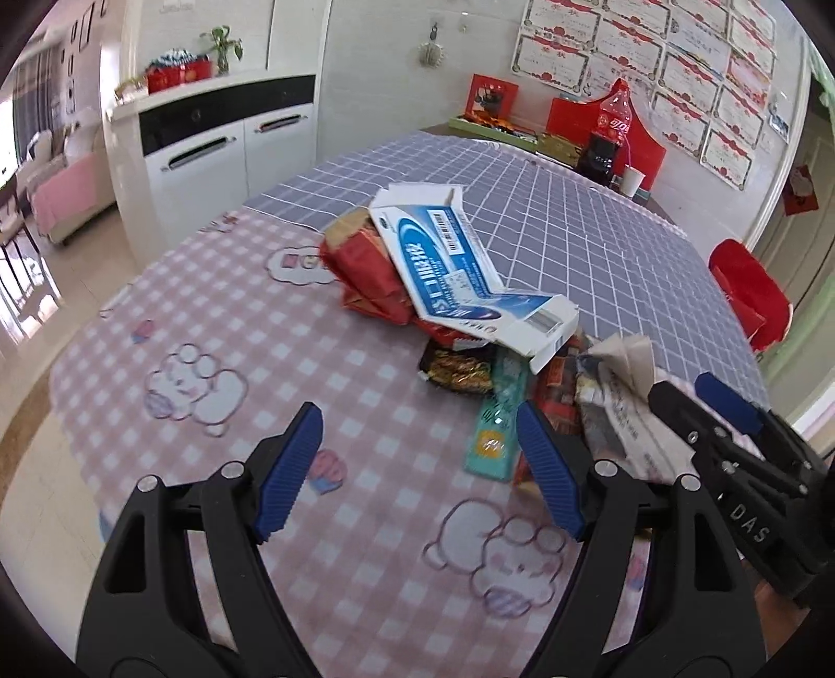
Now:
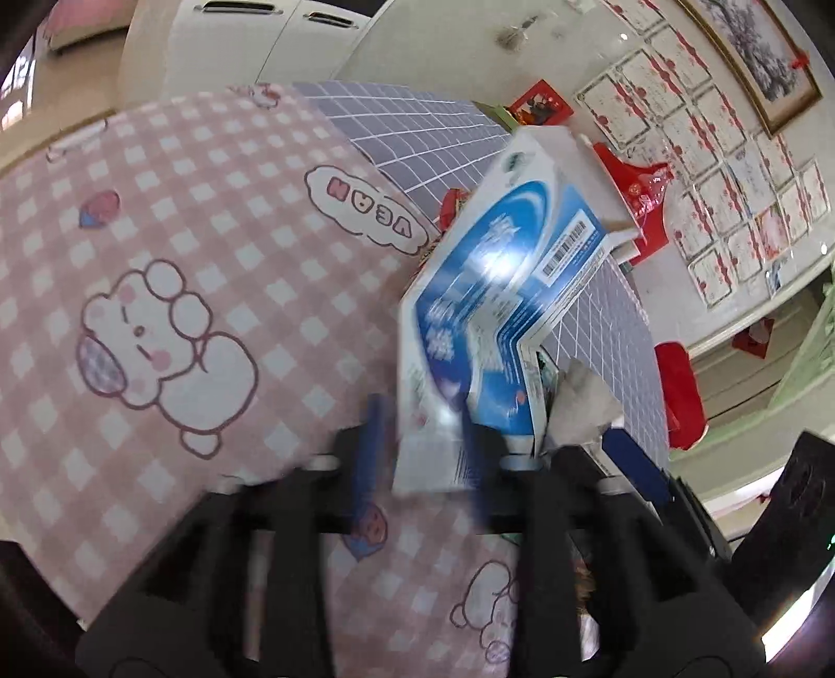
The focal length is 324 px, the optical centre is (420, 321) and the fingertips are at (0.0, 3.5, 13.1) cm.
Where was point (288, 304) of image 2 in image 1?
[262, 341]
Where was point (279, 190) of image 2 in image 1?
[248, 280]
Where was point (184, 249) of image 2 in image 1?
[196, 333]
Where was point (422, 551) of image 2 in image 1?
[382, 487]
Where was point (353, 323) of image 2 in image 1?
[308, 339]
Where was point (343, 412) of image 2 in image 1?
[303, 393]
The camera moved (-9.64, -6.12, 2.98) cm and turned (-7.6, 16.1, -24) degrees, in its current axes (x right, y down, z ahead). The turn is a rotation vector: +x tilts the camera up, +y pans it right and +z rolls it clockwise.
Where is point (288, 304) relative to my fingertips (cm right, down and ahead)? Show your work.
Match in image 1: (262, 341)
Lens distortion: too large to triangulate
Estimated depth ~ 14.1 cm
Right of the camera ~ -6.1 cm
Down from the camera ~ -0.8 cm
Offset = (right, down, depth) - fingertips = (-6.1, -0.8, 14.1) - (0.0, 3.5, 13.1) = (-6.1, -4.3, 1.0) cm
Between the fingers? no
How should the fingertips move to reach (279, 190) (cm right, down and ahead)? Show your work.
Match in image 1: (248, 280)
Lens distortion: too large to triangulate
Estimated depth ~ 16.6 cm
Right of the camera ~ -8.3 cm
Down from the camera ~ -7.7 cm
Offset = (right, down, depth) - fingertips = (-8.3, -7.7, 16.6) - (0.0, 3.5, 13.1) = (-8.3, -11.2, 3.5) cm
Between the fingers? no
